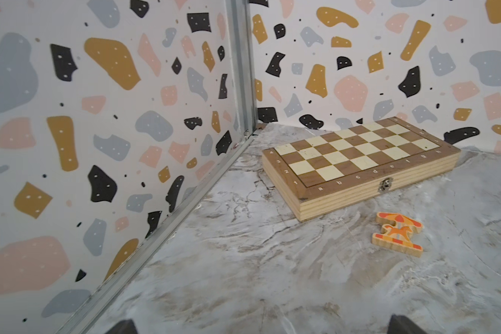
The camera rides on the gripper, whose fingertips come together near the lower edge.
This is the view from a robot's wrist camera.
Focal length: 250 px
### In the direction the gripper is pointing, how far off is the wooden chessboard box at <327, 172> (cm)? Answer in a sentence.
Moving straight along its axis, the tool tip reaches the level of the wooden chessboard box at <327, 172> after 22.5 cm.

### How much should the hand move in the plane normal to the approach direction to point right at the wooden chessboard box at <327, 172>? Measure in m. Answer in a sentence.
In the gripper's own frame, pointing the fingers straight at the wooden chessboard box at <327, 172> calls for a shift of 0.078 m to the right and 0.036 m down.

